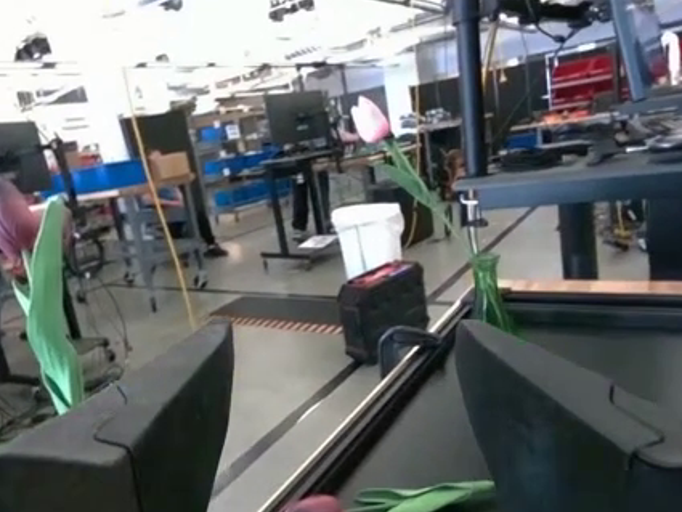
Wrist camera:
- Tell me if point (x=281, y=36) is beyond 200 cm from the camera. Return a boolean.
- True
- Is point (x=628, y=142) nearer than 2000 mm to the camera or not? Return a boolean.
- True
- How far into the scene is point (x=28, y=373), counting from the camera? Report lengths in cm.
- Roughly 273.0 cm from the viewpoint.
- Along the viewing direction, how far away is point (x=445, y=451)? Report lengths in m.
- 0.475 m or so.
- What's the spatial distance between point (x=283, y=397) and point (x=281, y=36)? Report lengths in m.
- The distance is about 4.368 m.
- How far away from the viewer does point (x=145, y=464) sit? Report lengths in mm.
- Around 62 mm.
